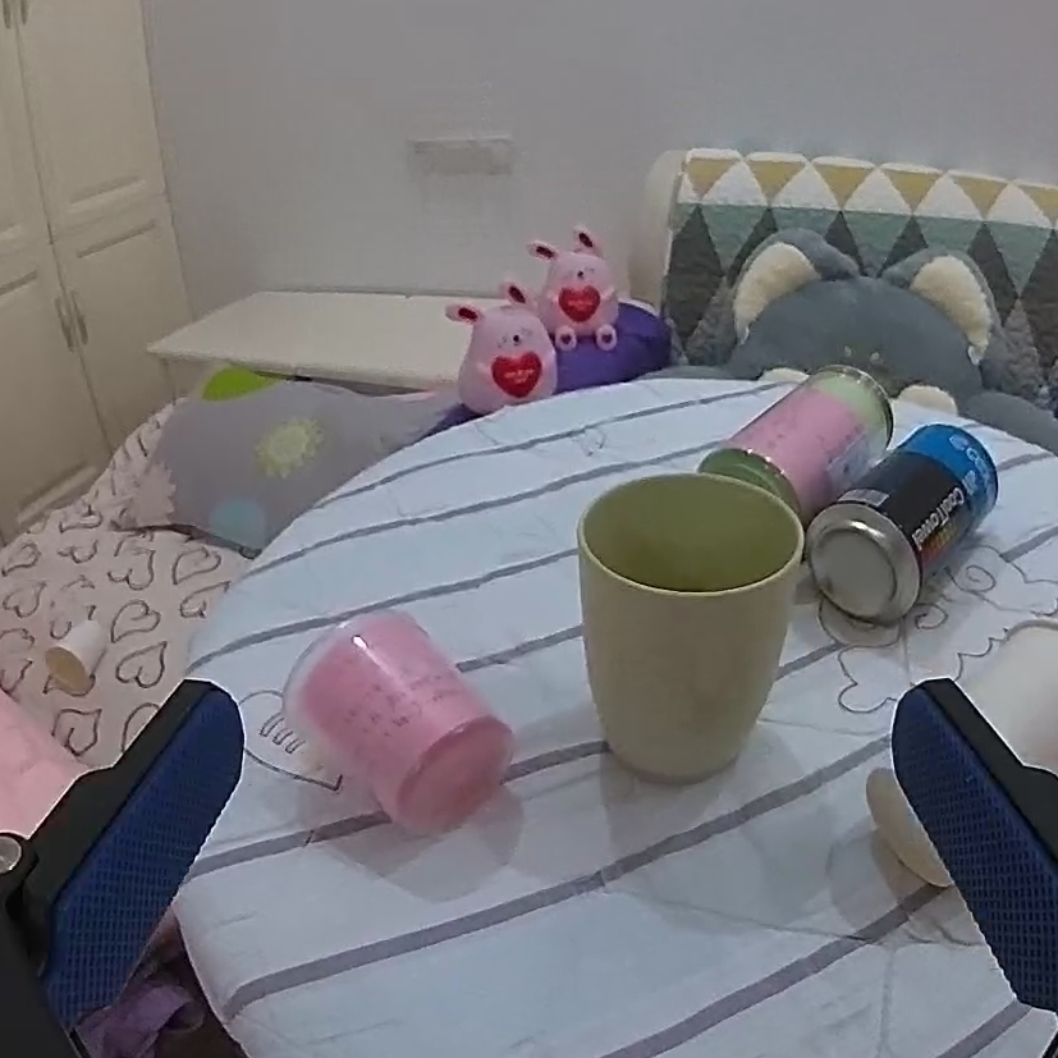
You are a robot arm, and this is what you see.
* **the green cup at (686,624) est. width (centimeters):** 7.0
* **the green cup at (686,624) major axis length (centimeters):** 12.0
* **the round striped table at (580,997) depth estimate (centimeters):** 20.8
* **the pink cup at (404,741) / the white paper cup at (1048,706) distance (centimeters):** 22.2
